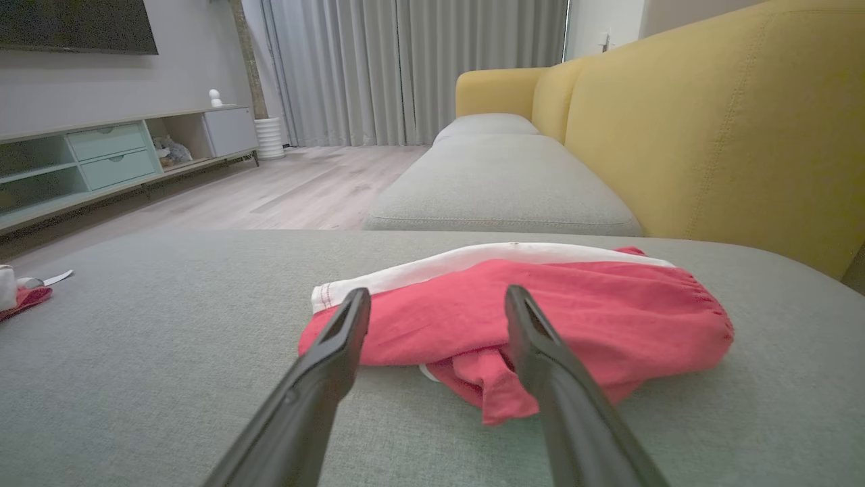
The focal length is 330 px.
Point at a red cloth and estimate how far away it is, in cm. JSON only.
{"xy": [640, 322], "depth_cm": 18.8}
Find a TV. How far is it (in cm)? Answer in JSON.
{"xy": [76, 29], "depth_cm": 168.9}
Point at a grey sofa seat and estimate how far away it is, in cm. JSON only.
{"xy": [145, 360], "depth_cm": 25.4}
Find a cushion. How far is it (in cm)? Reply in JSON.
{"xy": [494, 183], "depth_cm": 72.4}
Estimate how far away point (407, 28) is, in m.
3.154
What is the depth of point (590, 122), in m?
1.091
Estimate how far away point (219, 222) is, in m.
1.676
